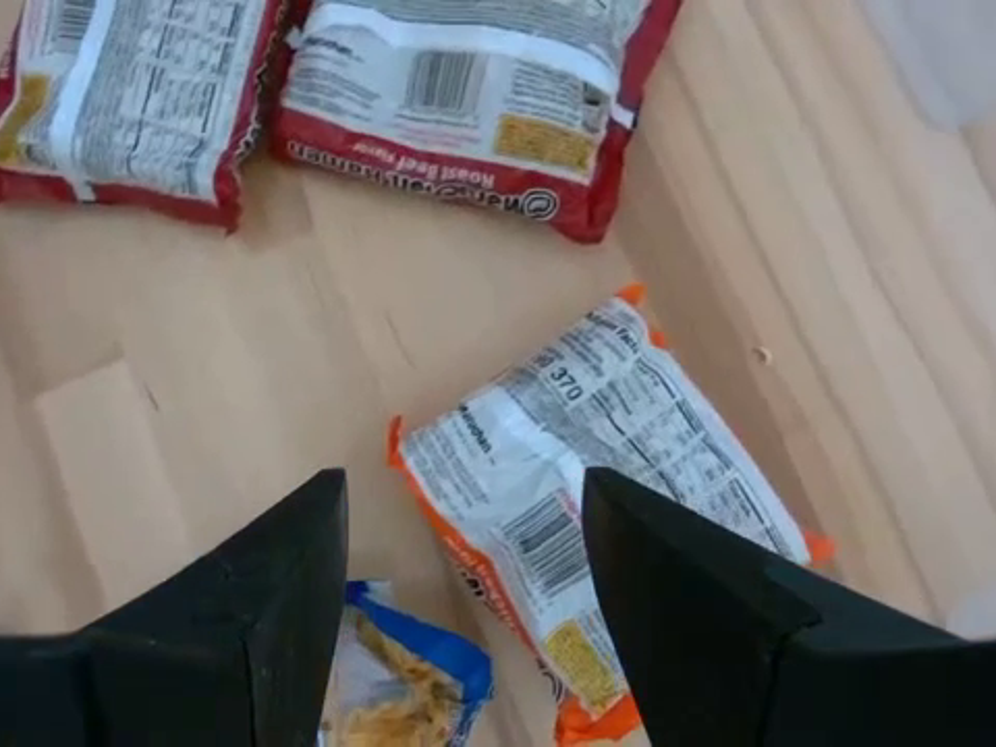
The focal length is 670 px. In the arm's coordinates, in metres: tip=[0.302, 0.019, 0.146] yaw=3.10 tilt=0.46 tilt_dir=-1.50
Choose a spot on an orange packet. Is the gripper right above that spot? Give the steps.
Orange packet: at (544, 461)
Going straight down, the gripper lands at: (462, 470)
Error right in the image ~ 0.028 m
Error up in the image ~ 0.002 m
Image right, in the arm's axes = (cos(yaw), sin(yaw)) = (cos(3.10), sin(3.10)) = (-0.999, 0.042)
Image up, in the arm's axes = (-sin(yaw), cos(yaw)) = (-0.042, -0.999)
Move = error right * image right + error up * image up = 0.028 * (-0.999, 0.042) + 0.002 * (-0.042, -0.999) = (-0.028, -0.001) m
Target = tip + move = (0.302, 0.019) + (-0.028, -0.001) = (0.274, 0.018) m
Distance to move = sqrt((-0.028)**2 + (-0.001)**2) = 0.028 m
Lined up (within 0.02 m)? 0.028 >= 0.02, so no
